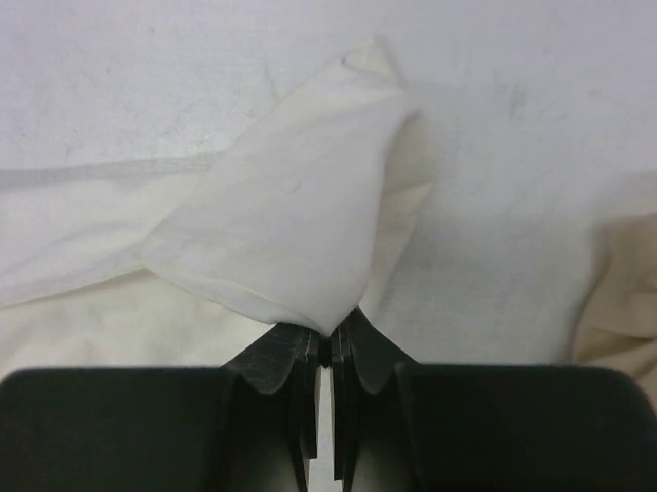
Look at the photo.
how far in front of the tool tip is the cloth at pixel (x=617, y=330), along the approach 31 millimeters.
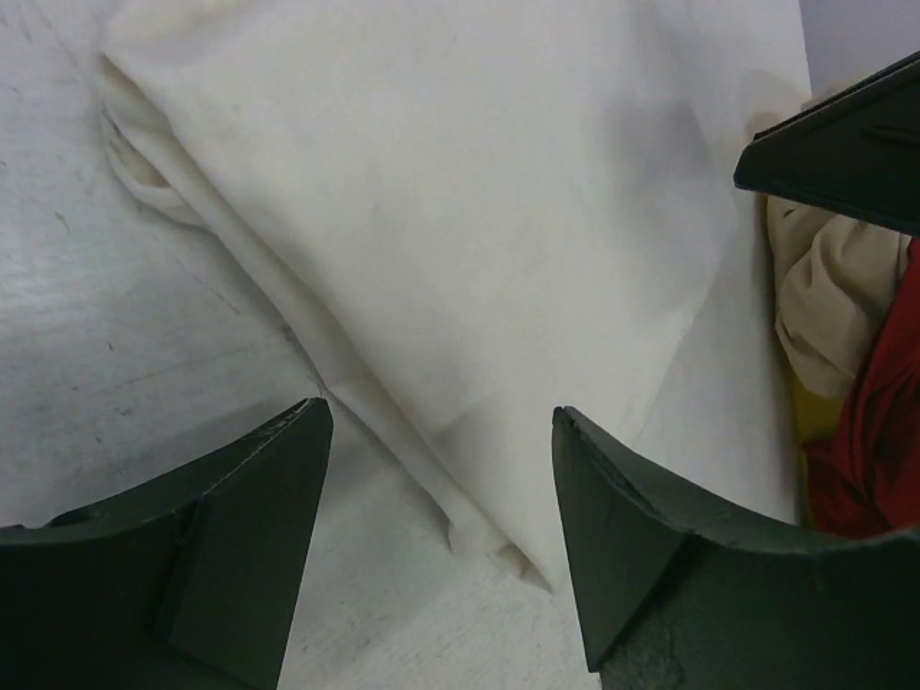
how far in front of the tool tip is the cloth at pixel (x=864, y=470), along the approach 98 millimeters.
